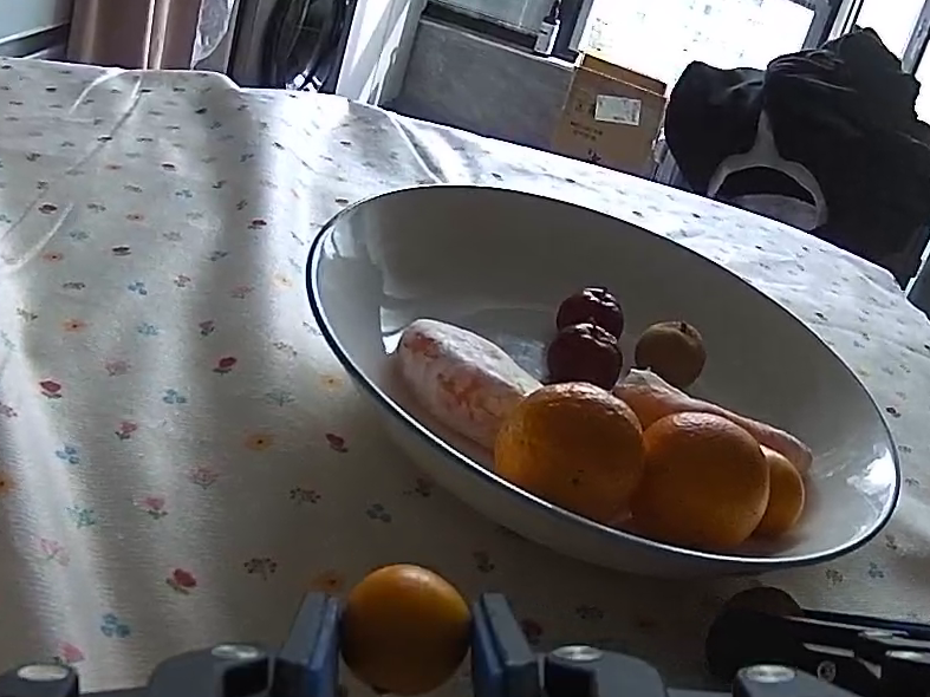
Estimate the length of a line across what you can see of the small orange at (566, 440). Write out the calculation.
Real size ≈ 3.7 cm
Opposite edges: (508, 414), (640, 474)
Size in pixels = sqrt((640 - 508)^2 + (474 - 414)^2) = 145 px
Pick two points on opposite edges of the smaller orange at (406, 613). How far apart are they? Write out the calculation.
Real size ≈ 2.2 cm
Opposite edges: (406, 565), (406, 694)
Size in pixels = 694 - 565 = 129 px
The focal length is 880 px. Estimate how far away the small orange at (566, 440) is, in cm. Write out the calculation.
Depth = focal length * real size / size in pixels = 880 * 3.7 / 145 = 22.5 cm
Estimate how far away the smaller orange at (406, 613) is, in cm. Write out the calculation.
Depth = focal length * real size / size in pixels = 880 * 2.2 / 129 = 15.0 cm
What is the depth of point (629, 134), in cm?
232.7
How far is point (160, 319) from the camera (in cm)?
28.4
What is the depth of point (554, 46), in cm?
265.4
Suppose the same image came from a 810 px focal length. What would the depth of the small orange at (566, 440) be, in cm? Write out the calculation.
Depth = focal length * real size / size in pixels = 810 * 3.7 / 145 = 20.7 cm
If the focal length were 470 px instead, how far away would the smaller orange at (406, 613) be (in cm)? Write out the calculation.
Depth = focal length * real size / size in pixels = 470 * 2.2 / 129 = 8.0 cm
